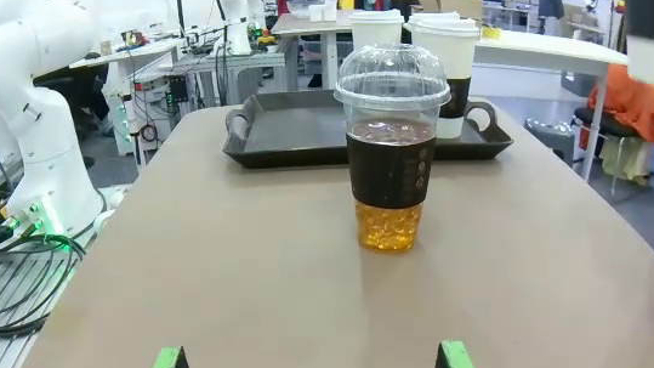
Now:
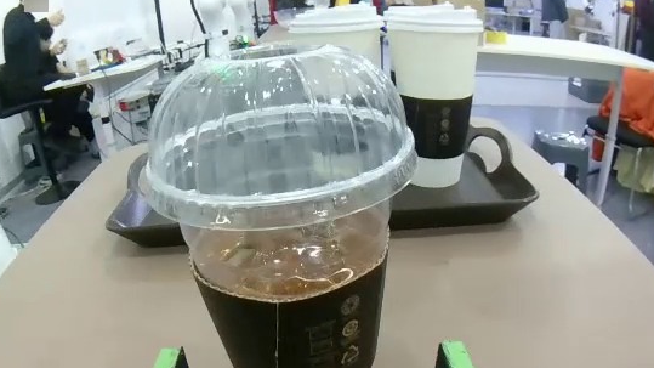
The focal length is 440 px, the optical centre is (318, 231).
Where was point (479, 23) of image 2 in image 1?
[476, 30]
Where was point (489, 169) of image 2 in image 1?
[481, 129]
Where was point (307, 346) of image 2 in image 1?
[403, 171]
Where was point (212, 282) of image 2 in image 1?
[365, 139]
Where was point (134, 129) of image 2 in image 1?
[148, 108]
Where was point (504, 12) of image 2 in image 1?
[502, 7]
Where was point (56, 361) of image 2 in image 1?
[207, 228]
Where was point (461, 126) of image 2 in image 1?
[462, 98]
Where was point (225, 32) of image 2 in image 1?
[243, 19]
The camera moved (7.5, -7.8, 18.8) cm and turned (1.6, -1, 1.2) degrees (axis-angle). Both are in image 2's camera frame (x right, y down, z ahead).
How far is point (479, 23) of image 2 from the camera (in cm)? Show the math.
Match in image 1: (476, 30)
Lens distortion: too large to triangulate
Depth by eye ≈ 33.9 cm
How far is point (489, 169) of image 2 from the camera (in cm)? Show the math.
Match in image 1: (481, 129)
Lens distortion: too large to triangulate
Depth by eye ≈ 45.5 cm
